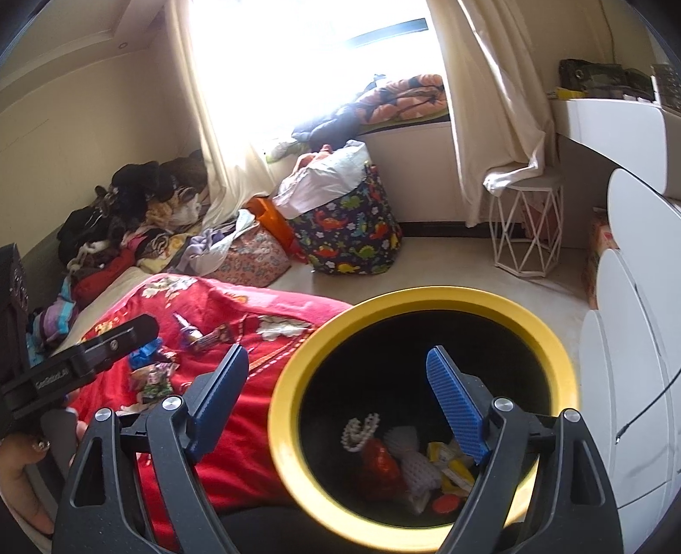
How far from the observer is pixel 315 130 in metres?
1.386

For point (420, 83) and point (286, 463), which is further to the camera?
point (420, 83)

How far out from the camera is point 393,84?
1101mm

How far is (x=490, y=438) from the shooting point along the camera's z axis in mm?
60

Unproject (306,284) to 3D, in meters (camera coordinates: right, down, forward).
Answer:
(-0.189, 0.042, 1.466)

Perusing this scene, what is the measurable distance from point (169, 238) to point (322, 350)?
68.55 inches

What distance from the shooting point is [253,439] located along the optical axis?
0.746ft

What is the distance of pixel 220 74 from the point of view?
4.533 feet

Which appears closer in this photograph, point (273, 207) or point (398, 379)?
point (398, 379)

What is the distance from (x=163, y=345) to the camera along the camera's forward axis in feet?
1.254

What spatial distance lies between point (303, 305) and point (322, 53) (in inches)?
69.78

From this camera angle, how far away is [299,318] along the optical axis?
0.352 m

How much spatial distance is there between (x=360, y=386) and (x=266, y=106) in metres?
2.090

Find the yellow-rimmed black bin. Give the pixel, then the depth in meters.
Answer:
[292, 420], 0.207 meters

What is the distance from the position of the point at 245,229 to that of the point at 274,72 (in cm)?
124.6

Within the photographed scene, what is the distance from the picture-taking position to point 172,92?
1673 mm

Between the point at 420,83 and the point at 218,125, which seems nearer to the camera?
the point at 420,83

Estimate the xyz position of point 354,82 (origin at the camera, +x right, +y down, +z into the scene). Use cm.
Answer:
(9.3, -121.8, 134.4)
